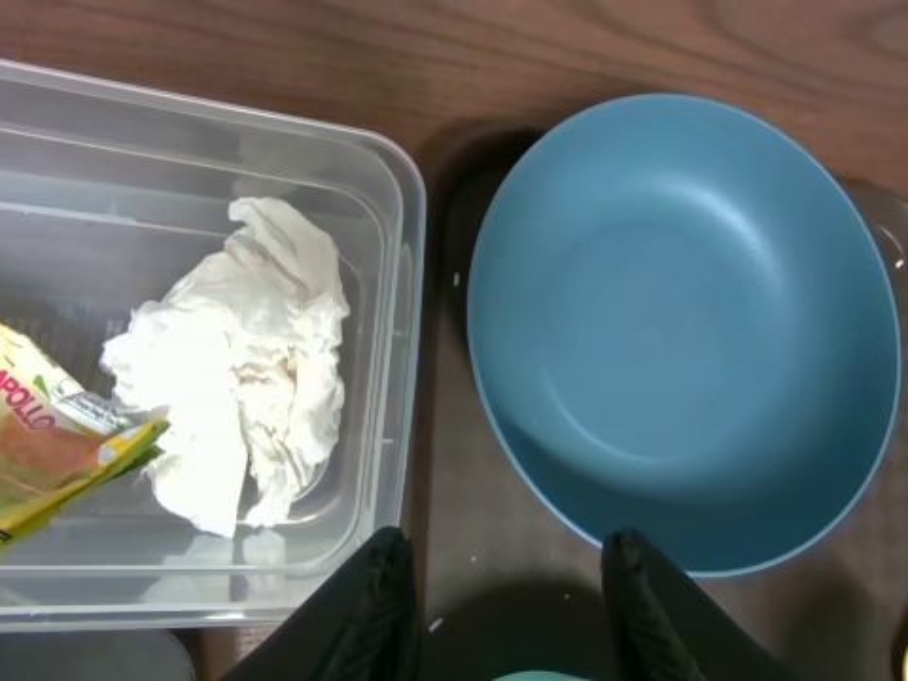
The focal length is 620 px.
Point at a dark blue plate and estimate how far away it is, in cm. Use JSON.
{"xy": [681, 322], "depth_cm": 30.4}
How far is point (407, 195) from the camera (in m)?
0.172
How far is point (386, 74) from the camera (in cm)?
28.9
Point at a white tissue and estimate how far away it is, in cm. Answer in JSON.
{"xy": [224, 358], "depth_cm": 20.0}
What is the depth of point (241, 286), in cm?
20.0
